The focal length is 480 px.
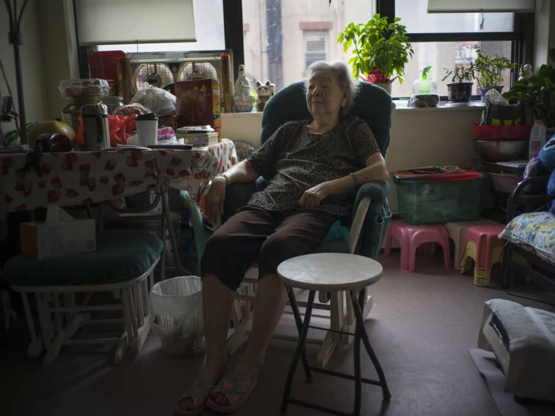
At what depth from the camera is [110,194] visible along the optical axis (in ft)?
6.25

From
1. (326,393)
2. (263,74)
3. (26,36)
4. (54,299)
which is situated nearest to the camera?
(326,393)

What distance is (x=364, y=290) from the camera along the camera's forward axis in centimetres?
192

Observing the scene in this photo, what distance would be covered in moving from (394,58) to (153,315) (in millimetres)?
2108

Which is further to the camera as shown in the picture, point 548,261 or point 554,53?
point 554,53

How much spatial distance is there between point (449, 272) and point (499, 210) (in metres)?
0.58

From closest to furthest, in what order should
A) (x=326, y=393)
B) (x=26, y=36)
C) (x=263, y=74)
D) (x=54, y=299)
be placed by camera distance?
(x=326, y=393) < (x=54, y=299) < (x=26, y=36) < (x=263, y=74)

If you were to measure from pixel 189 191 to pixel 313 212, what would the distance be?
2.06 feet

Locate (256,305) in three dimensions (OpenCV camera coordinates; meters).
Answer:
(-0.07, 0.33, 1.64)

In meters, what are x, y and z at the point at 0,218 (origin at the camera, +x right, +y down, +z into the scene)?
(-1.18, 0.05, 2.08)

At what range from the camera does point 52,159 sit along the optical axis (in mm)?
1859

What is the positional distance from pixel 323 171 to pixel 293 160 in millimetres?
161

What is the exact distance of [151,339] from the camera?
2.11 meters

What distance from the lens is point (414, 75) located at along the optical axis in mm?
3504

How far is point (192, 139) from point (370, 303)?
1137 mm

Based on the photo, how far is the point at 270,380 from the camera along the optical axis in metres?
1.74

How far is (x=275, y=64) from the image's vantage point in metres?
3.43

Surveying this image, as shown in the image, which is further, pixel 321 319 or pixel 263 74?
pixel 263 74

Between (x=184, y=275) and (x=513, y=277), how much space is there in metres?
1.85

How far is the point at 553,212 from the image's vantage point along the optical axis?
2325mm

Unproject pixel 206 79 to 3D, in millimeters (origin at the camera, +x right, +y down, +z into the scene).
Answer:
(-362, -652, 2461)

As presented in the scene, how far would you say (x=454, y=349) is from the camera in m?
1.93
